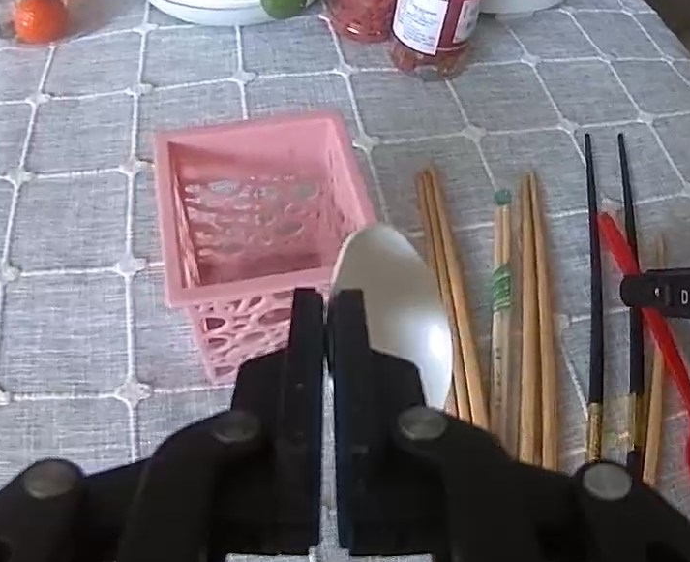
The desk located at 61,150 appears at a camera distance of 0.331 metres.
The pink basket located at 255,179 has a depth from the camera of 0.248 metres.
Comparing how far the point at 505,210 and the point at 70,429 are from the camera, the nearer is the point at 70,429.
